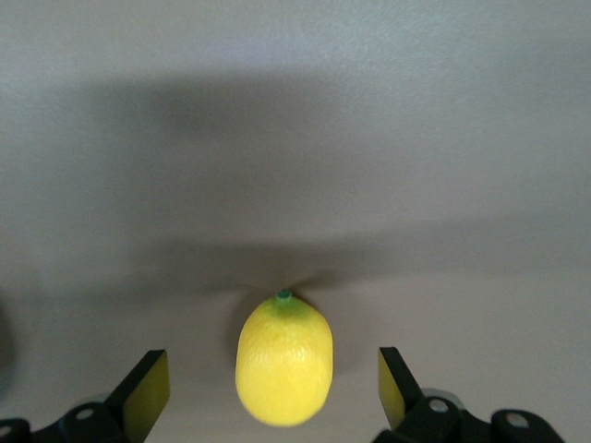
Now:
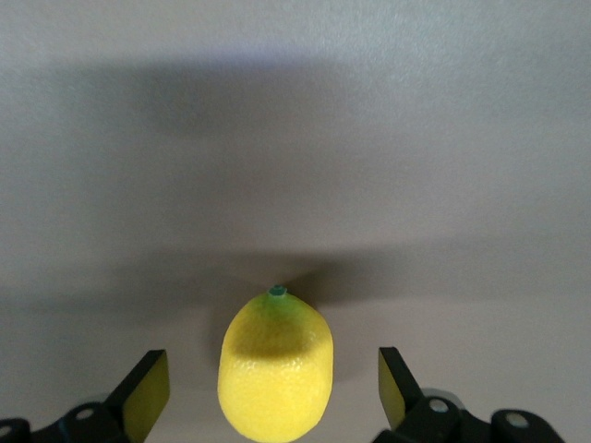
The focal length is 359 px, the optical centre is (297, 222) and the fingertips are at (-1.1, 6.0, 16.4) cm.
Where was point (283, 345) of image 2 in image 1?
[290, 341]
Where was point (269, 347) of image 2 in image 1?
[278, 342]
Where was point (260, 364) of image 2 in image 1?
[271, 356]
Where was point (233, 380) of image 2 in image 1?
[248, 371]
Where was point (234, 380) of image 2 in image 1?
[249, 371]
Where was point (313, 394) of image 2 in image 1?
[316, 381]
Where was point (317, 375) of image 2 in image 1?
[319, 364]
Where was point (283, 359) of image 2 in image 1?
[291, 352]
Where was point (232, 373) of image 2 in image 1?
[248, 364]
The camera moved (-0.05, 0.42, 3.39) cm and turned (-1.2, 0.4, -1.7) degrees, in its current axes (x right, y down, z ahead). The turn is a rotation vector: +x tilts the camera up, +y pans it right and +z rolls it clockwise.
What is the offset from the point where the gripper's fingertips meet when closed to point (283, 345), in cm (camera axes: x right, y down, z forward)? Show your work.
Same point in image 1: (290, 341)
Lens distortion: small
With the camera's turn undone = (290, 341) rotated by (1.2, -0.4, 1.7) degrees = (284, 332)
Shift in y = 332 − 345 = -13 px
Pixels from centre = 332 − 222 = 110 px
Depth = (focal length × move down − pixels from centre × move ahead) ÷ shift = (359 × 0.42 − 110 × 3.39) ÷ (-13) = (150.78 − 372.9) ÷ (-13) = -222.12 ÷ (-13) = 17.1 cm
Right of the camera = (x − centre x) × depth ÷ focal length = (283 − 297) × 17.1 ÷ 359 = -0.7 cm
Down from the camera = (y − centre y) × depth ÷ focal length = (345 − 222) × 17.1 ÷ 359 = 5.9 cm
From the fingertips = (right, down, depth) − fingertips = (-0.7, 5.9, 17.1) − (-1.1, 6.0, 16.4) = (0.4, -0.1, 0.7) cm
Is that point where the fingertips would close? maybe
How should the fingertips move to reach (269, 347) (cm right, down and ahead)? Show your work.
Same point in image 1: (278, 342)
Lens distortion: small
With the camera's turn undone = (278, 342) rotated by (1.2, -0.4, 1.7) degrees = (272, 333)
Shift in y = 333 − 347 = -14 px
Pixels from centre = 333 − 222 = 111 px
Depth = (focal length × move down − pixels from centre × move ahead) ÷ shift = (359 × 0.42 − 111 × 3.39) ÷ (-14) = (150.78 − 376.29) ÷ (-14) = -225.51 ÷ (-14) = 16.1 cm
Right of the camera = (x − centre x) × depth ÷ focal length = (269 − 297) × 16.1 ÷ 359 = -1.3 cm
Down from the camera = (y − centre y) × depth ÷ focal length = (347 − 222) × 16.1 ÷ 359 = 5.6 cm
From the fingertips = (right, down, depth) − fingertips = (-1.3, 5.6, 16.1) − (-1.1, 6.0, 16.4) = (-0.2, -0.4, -0.3) cm
Is that point where the fingertips would close? yes
